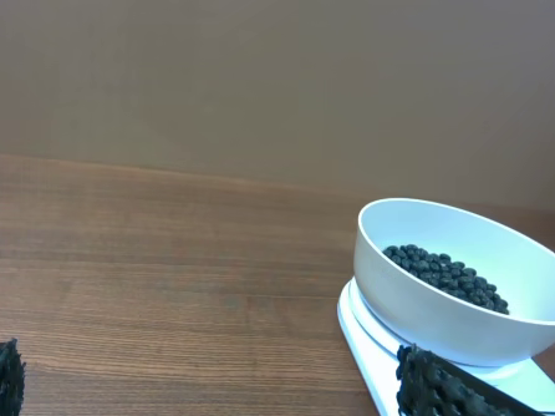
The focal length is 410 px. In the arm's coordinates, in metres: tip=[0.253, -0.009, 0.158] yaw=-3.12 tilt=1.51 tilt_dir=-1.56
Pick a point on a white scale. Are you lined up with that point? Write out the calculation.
White scale: pixel (522, 380)
Where the gripper would land, going straight down: below the image
Error right in the image ~ 0.257 m
Error up in the image ~ 0.145 m
Image right, in the arm's axes = (cos(yaw), sin(yaw)) = (cos(-3.12), sin(-3.12)) = (-1.000, -0.022)
Image up, in the arm's axes = (-sin(yaw), cos(yaw)) = (0.022, -1.000)
Move = error right * image right + error up * image up = 0.257 * (-1.000, -0.022) + 0.145 * (0.022, -1.000) = (-0.254, -0.151) m
New position = tip + move = (0.253, -0.009) + (-0.254, -0.151) = (-0.001, -0.160) m
Length of the move = sqrt((-0.254)**2 + (-0.151)**2) = 0.295 m
Lined up (within 0.02 m)? 0.295 >= 0.02, so no
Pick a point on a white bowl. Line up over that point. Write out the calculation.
White bowl: pixel (477, 336)
Where the gripper would land, going straight down: below the image
Error right in the image ~ 0.179 m
Error up in the image ~ 0.123 m
Image right, in the arm's axes = (cos(yaw), sin(yaw)) = (cos(-3.12), sin(-3.12)) = (-1.000, -0.022)
Image up, in the arm's axes = (-sin(yaw), cos(yaw)) = (0.022, -1.000)
Move = error right * image right + error up * image up = 0.179 * (-1.000, -0.022) + 0.123 * (0.022, -1.000) = (-0.176, -0.127) m
New position = tip + move = (0.253, -0.009) + (-0.176, -0.127) = (0.077, -0.136) m
Length of the move = sqrt((-0.176)**2 + (-0.127)**2) = 0.217 m
Lined up before moving (within 0.02 m)? 0.217 >= 0.02, so no
